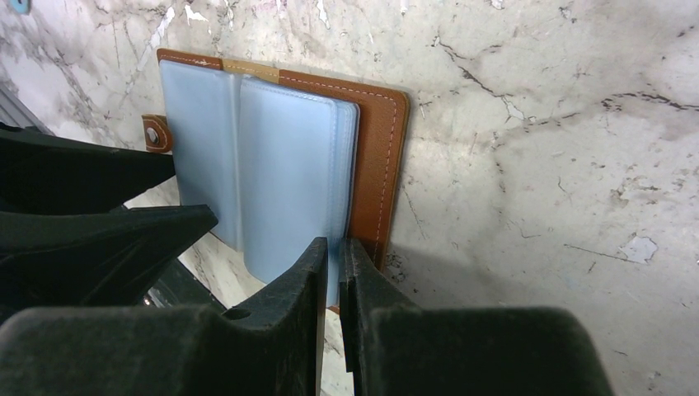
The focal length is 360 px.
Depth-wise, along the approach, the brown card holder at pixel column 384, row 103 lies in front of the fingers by 2.4cm.
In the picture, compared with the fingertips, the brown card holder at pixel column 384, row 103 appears higher.
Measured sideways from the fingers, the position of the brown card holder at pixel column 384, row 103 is 1.8cm right.
